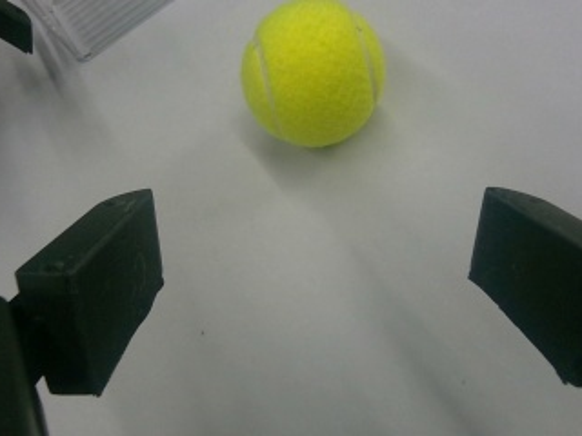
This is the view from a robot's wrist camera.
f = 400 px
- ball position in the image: (313, 73)
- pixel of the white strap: Not found.
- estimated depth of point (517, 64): 204 mm.
